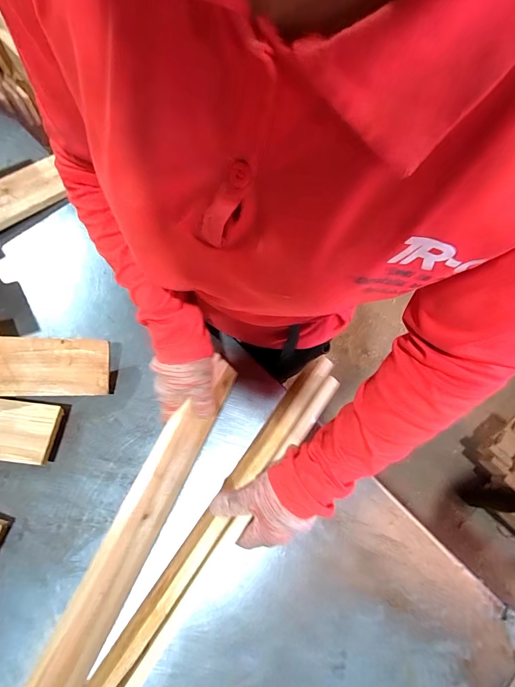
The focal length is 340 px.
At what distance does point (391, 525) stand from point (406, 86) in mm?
490

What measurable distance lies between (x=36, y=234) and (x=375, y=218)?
0.615 m

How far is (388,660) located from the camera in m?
0.400

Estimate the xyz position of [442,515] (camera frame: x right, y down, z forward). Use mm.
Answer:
(635, 597, 1164)

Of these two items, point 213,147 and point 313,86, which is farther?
point 213,147

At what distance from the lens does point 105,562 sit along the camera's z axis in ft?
1.155

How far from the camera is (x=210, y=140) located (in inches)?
7.27

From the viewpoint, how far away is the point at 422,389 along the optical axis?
1.023 feet

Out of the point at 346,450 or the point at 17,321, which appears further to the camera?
the point at 17,321

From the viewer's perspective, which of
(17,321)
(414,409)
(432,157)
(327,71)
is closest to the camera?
(327,71)

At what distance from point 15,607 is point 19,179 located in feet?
2.167

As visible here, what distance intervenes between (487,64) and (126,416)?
0.498 metres

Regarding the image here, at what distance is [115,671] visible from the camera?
318 mm

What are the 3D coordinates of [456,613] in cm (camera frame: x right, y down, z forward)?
(25.2, 34.5, 42.5)

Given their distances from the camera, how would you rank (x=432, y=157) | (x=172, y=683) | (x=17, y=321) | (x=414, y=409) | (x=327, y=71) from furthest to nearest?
(x=17, y=321) → (x=172, y=683) → (x=414, y=409) → (x=432, y=157) → (x=327, y=71)

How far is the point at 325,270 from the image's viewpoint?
0.672ft

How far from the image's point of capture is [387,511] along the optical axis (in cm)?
46.7

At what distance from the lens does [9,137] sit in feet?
2.190

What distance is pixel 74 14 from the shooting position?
166 millimetres

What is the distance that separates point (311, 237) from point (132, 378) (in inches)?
15.76

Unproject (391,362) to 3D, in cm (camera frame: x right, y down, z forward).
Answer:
(13.5, 2.1, 34.9)

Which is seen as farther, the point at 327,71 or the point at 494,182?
the point at 494,182

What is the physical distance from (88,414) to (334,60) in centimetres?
49.5
